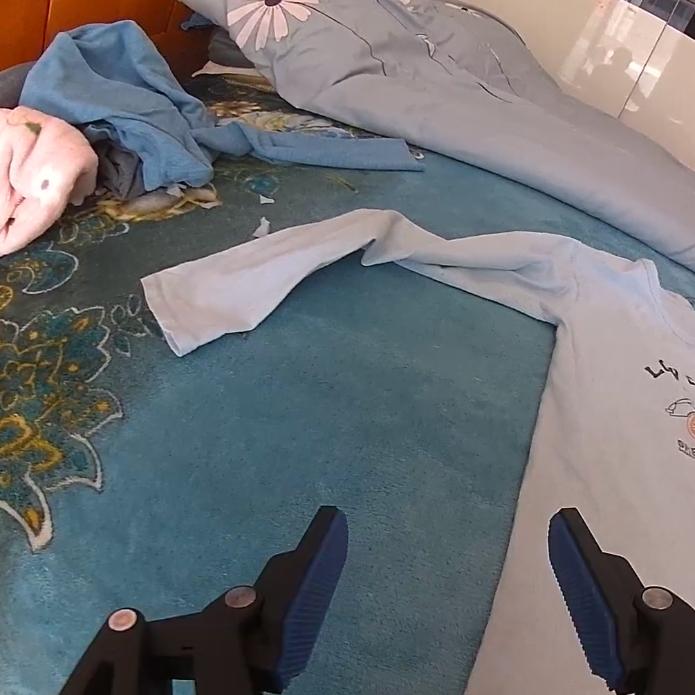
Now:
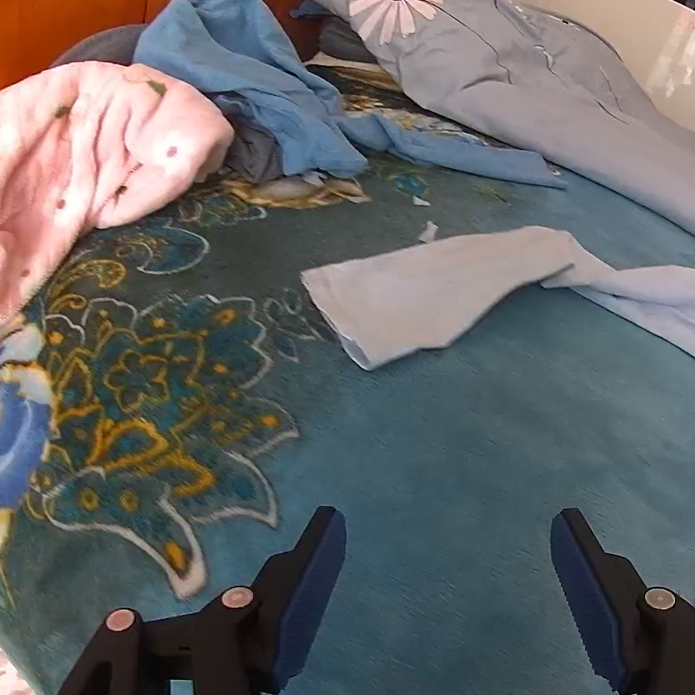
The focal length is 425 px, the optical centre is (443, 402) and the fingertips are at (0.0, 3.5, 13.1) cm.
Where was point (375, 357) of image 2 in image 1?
[186, 345]
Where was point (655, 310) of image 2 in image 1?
[489, 276]
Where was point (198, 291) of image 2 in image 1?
[64, 305]
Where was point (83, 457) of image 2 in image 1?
out of view
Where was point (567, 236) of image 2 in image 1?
[392, 214]
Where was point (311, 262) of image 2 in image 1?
[155, 268]
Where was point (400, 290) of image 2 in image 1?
[220, 284]
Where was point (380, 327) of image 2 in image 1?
[196, 318]
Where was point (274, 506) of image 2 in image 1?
[100, 474]
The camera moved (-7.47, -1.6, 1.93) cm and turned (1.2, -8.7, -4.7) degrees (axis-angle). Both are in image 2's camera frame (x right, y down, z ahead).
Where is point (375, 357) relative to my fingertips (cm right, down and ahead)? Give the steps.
Same point in image 1: (186, 345)
Lens distortion: too large to triangulate
Depth: about 20.5 cm
Right of the camera = (x - centre x) * depth / focal length = (375 - 443) * 20.5 / 425 = -3.3 cm
Down from the camera = (y - centre y) * depth / focal length = (357 - 402) * 20.5 / 425 = -2.2 cm
Offset = (right, down, depth) - fingertips = (-3.3, -2.2, 20.5) - (0.0, 3.5, 13.1) = (-3.3, -5.7, 7.4) cm
Between the fingers? no
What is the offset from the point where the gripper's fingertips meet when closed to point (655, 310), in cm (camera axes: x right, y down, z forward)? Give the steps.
Same point in image 1: (489, 276)
Lens distortion: too large to triangulate
Depth: about 30.2 cm
Right of the camera: about 16.8 cm
Down from the camera: about -7.3 cm
Offset = (right, down, depth) - fingertips = (16.8, -7.3, 30.2) - (0.0, 3.5, 13.1) = (16.8, -10.8, 17.1) cm
Between the fingers? no
